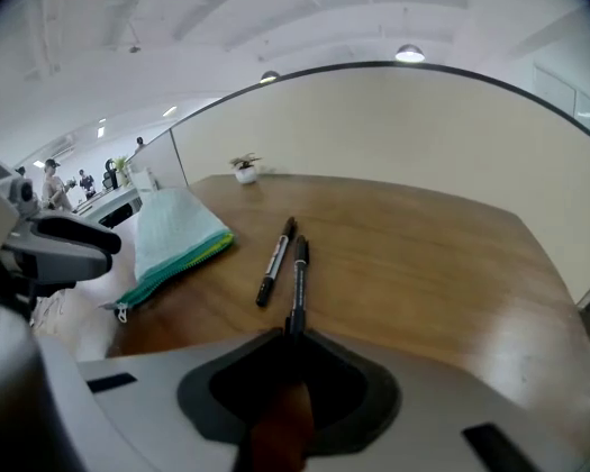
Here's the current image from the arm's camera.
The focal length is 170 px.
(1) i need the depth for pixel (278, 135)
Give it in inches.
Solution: 17.2 inches
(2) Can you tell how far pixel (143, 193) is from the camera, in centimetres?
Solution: 82.1 centimetres
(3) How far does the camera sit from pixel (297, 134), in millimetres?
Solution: 410 millimetres
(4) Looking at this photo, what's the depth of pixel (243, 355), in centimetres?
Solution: 6.6 centimetres
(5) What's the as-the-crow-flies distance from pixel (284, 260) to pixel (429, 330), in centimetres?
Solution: 15.4 centimetres
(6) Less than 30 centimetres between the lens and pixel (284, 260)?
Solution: yes
